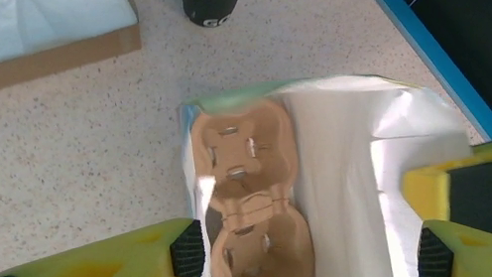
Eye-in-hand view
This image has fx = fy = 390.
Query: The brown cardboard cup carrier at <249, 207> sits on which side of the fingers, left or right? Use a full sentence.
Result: To bring the tool in line with the brown cardboard cup carrier at <249, 207>, nudge it left.
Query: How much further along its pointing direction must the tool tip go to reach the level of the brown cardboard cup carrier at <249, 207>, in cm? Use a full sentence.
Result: The forward offset of the brown cardboard cup carrier at <249, 207> from the gripper's fingertips along the approach axis is 20.6 centimeters.
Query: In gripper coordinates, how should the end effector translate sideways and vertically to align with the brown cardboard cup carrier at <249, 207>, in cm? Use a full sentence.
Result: The in-plane displacement from the gripper axis to the brown cardboard cup carrier at <249, 207> amounts to 5.6 centimeters left and 18.3 centimeters down.
